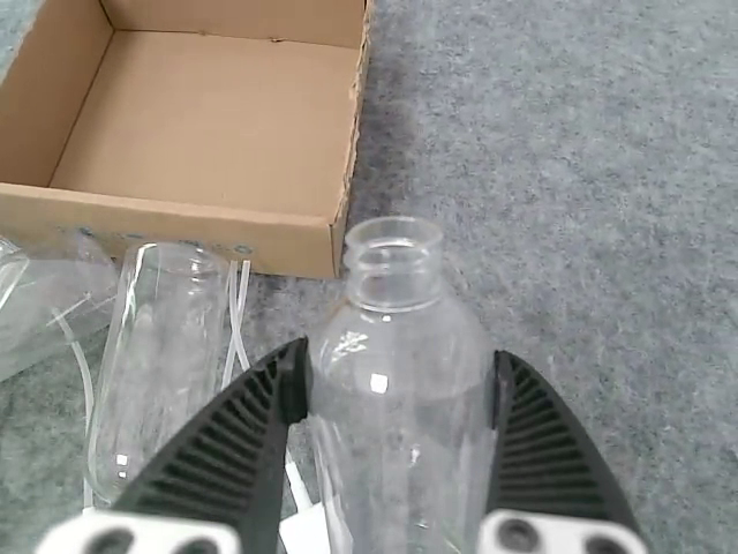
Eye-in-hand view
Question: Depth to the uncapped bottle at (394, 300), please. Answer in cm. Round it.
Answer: Roughly 13 centimeters from the viewpoint.

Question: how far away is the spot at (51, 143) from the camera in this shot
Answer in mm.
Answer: Maybe 259 millimeters.

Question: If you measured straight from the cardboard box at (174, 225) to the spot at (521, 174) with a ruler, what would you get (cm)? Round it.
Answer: Somewhere around 17 centimeters.

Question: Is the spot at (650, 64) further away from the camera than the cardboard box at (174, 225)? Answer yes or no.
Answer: Yes

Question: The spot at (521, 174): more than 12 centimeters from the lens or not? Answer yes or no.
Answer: Yes

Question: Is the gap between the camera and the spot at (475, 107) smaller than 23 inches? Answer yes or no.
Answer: Yes

